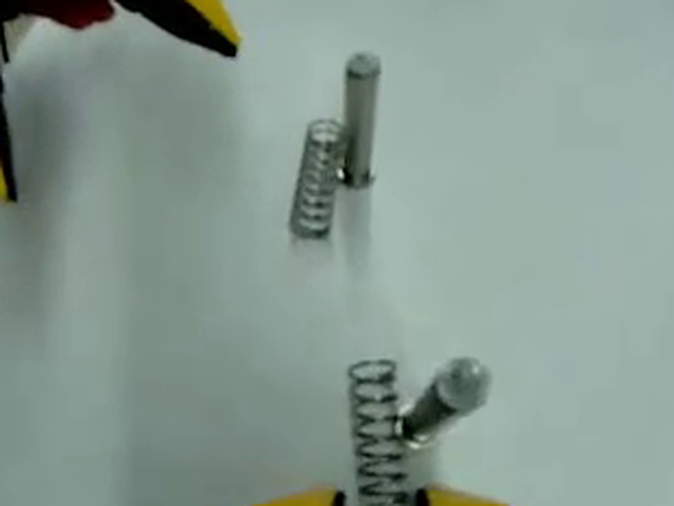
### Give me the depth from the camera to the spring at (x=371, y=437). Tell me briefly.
Roughly 135 millimeters.

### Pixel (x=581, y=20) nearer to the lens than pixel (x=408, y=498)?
Nope

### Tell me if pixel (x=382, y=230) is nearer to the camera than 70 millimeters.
Nope

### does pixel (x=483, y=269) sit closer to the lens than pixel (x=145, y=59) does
Yep

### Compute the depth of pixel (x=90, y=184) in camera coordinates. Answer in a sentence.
I'd estimate 189 millimeters.

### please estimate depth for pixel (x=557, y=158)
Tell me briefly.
199 millimeters.

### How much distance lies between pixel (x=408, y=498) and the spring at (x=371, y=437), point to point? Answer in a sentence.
The distance is about 23 millimeters.

